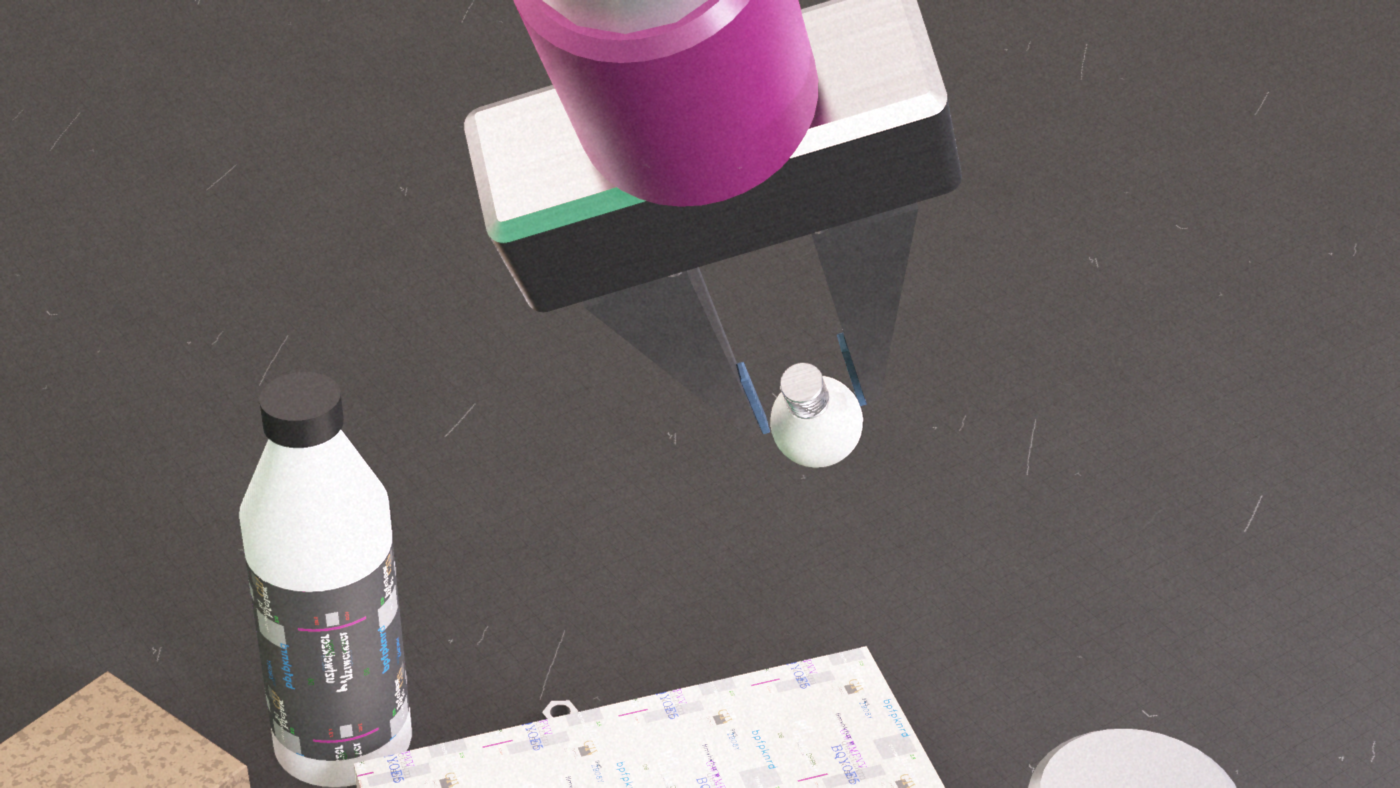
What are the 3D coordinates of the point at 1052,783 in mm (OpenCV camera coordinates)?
(121, 134, 849)

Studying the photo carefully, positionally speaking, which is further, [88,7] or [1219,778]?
[88,7]

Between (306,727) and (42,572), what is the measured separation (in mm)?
193

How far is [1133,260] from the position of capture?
1.302 meters

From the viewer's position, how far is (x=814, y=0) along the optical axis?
1.533 metres

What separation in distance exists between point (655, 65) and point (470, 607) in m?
0.653

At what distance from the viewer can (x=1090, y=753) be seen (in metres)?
0.860

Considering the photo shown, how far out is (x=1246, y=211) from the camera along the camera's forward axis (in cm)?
134.0

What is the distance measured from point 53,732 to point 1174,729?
45.7 centimetres

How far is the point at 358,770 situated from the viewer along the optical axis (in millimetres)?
972

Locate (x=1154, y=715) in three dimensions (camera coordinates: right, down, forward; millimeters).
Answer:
(190, 134, 1031)

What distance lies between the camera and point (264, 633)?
0.962 meters

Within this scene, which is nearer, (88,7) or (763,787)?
(763,787)

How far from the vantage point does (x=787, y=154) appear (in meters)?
0.506

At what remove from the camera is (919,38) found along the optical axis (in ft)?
1.700

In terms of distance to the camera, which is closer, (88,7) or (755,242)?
(755,242)

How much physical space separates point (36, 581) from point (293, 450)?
0.800 ft

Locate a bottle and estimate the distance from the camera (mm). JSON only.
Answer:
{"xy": [323, 589], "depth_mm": 935}
